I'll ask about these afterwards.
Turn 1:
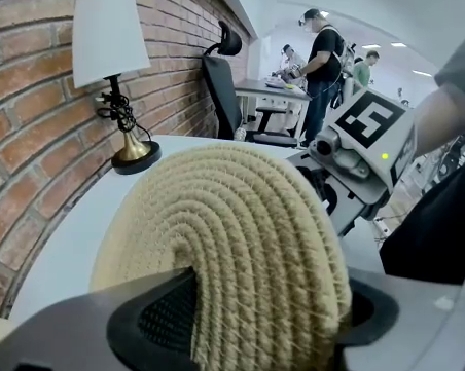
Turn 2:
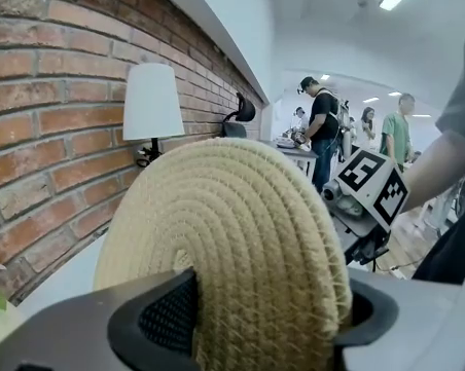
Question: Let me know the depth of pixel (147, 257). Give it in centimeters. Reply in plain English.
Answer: Along the camera's viewing axis, pixel (147, 257) is 11.6 cm out.

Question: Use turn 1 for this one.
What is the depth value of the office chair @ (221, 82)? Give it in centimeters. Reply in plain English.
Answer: The depth at the office chair @ (221, 82) is 79.8 cm.

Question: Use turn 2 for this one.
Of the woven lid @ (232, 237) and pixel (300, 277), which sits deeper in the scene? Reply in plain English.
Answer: Checking the woven lid @ (232, 237) against pixel (300, 277), the farther from the camera turns out to be the woven lid @ (232, 237).

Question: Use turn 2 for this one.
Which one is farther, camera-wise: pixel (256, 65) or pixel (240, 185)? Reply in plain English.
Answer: In terms of distance to the camera, between pixel (256, 65) and pixel (240, 185) the larger belongs to pixel (256, 65).

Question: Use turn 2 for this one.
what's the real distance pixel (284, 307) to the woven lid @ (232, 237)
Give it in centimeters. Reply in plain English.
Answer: The segment joining pixel (284, 307) and the woven lid @ (232, 237) has a length of 4.9 cm.

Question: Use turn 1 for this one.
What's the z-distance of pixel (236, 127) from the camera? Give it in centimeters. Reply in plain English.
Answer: Pixel (236, 127) is at a depth of 102.9 cm.

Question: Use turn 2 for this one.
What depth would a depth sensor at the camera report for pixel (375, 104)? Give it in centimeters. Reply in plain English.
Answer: The range from the camera to pixel (375, 104) is 304.9 cm.

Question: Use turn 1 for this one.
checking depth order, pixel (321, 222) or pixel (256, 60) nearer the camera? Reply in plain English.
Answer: Comparing pixel (321, 222) with pixel (256, 60), the nearer to the camera is pixel (321, 222).

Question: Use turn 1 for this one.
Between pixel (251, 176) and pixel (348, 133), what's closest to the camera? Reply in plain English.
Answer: The nearer to the camera, of pixel (251, 176) and pixel (348, 133), is pixel (251, 176).

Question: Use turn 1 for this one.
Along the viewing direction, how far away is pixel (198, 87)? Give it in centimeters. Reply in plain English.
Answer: The distance from the camera to pixel (198, 87) is 81.7 cm.

